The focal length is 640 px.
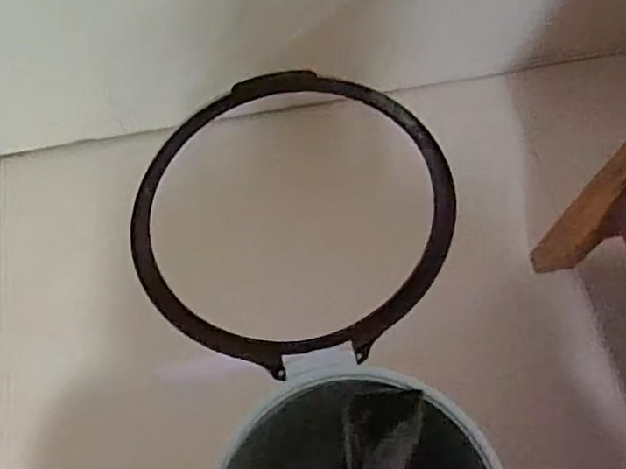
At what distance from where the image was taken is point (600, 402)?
81.0cm

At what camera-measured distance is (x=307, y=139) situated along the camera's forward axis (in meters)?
0.949

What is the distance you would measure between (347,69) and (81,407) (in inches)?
22.96

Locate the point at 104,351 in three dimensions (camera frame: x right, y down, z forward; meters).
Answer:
(-0.274, 0.154, 0.832)

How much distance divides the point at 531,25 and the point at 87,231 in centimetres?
65.9

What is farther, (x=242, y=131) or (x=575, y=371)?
(x=242, y=131)

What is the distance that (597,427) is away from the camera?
806mm

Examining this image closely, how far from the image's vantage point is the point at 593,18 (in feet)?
2.681

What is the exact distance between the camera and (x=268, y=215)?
0.976 meters

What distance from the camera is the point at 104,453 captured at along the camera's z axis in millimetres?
816

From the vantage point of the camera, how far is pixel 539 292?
85.0cm

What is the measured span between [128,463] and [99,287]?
0.760 ft

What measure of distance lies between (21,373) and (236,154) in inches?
16.60

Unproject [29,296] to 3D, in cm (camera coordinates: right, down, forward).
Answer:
(-37.8, 8.2, 84.3)

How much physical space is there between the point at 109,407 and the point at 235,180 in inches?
14.55

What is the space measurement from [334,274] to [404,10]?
38.9cm

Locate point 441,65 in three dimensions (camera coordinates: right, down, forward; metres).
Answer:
(0.184, -0.242, 0.912)

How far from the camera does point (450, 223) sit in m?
0.536

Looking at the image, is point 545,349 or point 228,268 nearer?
point 545,349

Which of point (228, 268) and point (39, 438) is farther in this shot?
point (228, 268)

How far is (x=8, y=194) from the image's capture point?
93.0 centimetres
